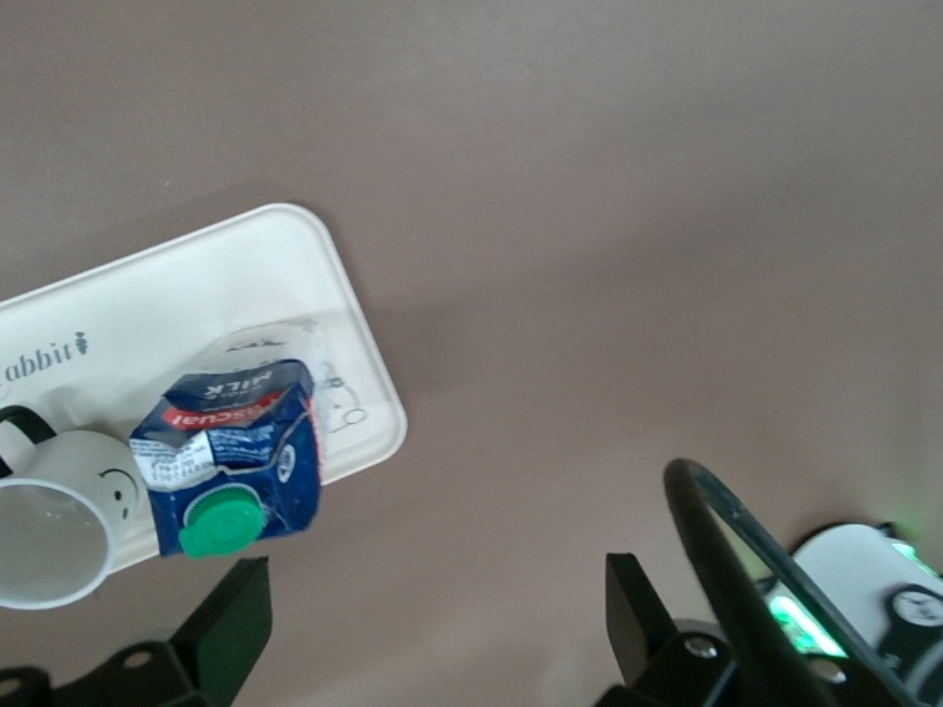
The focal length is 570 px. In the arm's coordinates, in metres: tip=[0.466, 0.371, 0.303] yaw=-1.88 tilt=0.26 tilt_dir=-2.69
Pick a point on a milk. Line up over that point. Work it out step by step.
Milk: pixel (237, 449)
Where the gripper would land: (386, 317)
Offset right in the picture ≈ -0.076 m
Offset up in the picture ≈ -0.009 m
Picture right, in the arm's axes = (cos(yaw), sin(yaw)) = (cos(-1.88), sin(-1.88)) = (-0.304, -0.953)
Picture up, in the arm's axes = (-sin(yaw), cos(yaw)) = (0.953, -0.304)
Move = offset right × picture right + offset up × picture up = -0.076 × (-0.304, -0.953) + (-0.009) × (0.953, -0.304) = (0.015, 0.075) m
Target = tip + move = (0.466, 0.371) + (0.015, 0.075) = (0.481, 0.446) m
Length of the move = √(0.015² + 0.075²) = 0.076 m
Lined up to begin with (within 0.02 m)? 0.076 ≥ 0.02, so no
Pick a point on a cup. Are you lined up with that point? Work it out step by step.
Cup: pixel (52, 538)
Where the gripper would land: (386, 317)
Offset right in the picture ≈ -0.245 m
Offset up in the picture ≈ -0.133 m
Picture right, in the arm's axes = (cos(yaw), sin(yaw)) = (cos(-1.88), sin(-1.88)) = (-0.304, -0.953)
Picture up, in the arm's axes = (-sin(yaw), cos(yaw)) = (0.953, -0.304)
Move = offset right × picture right + offset up × picture up = -0.245 × (-0.304, -0.953) + (-0.133) × (0.953, -0.304) = (-0.052, 0.274) m
Target = tip + move = (0.466, 0.371) + (-0.052, 0.274) = (0.414, 0.645) m
Length of the move = √((-0.052)² + 0.274²) = 0.279 m
Lined up (within 0.02 m)? 0.279 ≥ 0.02, so no
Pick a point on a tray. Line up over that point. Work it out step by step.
Tray: pixel (223, 295)
Where the gripper would land: (386, 317)
Offset right in the picture ≈ -0.118 m
Offset up in the picture ≈ 0.026 m
Picture right, in the arm's axes = (cos(yaw), sin(yaw)) = (cos(-1.88), sin(-1.88)) = (-0.304, -0.953)
Picture up, in the arm's axes = (-sin(yaw), cos(yaw)) = (0.953, -0.304)
Move = offset right × picture right + offset up × picture up = -0.118 × (-0.304, -0.953) + 0.026 × (0.953, -0.304) = (0.061, 0.105) m
Target = tip + move = (0.466, 0.371) + (0.061, 0.105) = (0.527, 0.476) m
Length of the move = √(0.061² + 0.105²) = 0.121 m
Lined up to begin with (within 0.02 m)? 0.121 ≥ 0.02, so no
